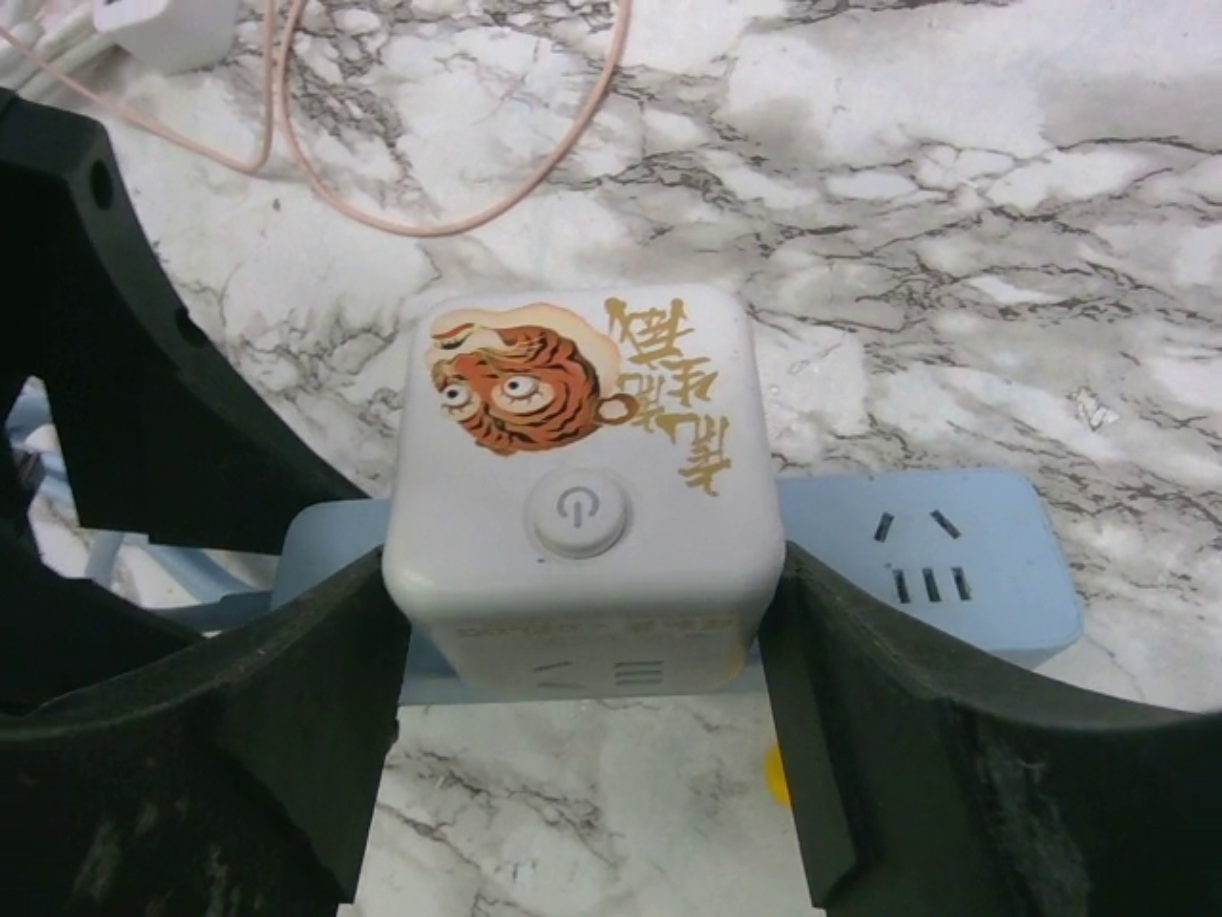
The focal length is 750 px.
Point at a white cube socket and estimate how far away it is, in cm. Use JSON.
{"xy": [587, 543], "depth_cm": 10.0}
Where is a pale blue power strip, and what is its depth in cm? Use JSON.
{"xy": [957, 549], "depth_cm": 15.1}
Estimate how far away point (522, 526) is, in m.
0.103
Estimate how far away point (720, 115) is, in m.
0.235
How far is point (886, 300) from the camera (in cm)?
20.8
